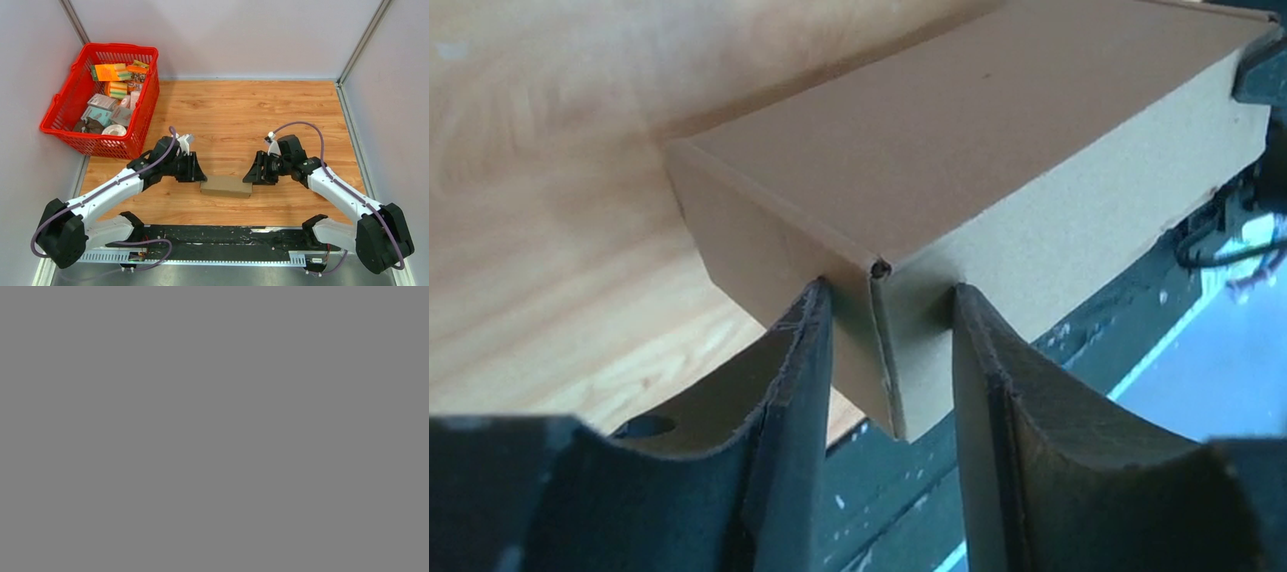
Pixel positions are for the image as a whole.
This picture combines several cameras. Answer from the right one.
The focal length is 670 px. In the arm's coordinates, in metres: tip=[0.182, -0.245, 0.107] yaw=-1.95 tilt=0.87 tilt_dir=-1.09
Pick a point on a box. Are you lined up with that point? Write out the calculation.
Box: at (977, 135)
Where the gripper would land if lowered straight down: (894, 294)
Offset right in the picture ≈ 0.037 m
Offset up in the picture ≈ 0.031 m
Picture right, in the arm's axes = (cos(yaw), sin(yaw)) = (cos(-1.95), sin(-1.95)) = (-0.370, -0.929)
Picture up, in the arm's axes = (-sin(yaw), cos(yaw)) = (0.929, -0.370)
Move = offset right × picture right + offset up × picture up = 0.037 × (-0.370, -0.929) + 0.031 × (0.929, -0.370) = (0.015, -0.046) m
Goal = tip + move = (0.182, -0.245) + (0.015, -0.046) = (0.197, -0.291) m
Distance to move = √(0.015² + (-0.046)²) = 0.048 m
Lined up (within 0.02 m)? 0.048 ≥ 0.02, so no
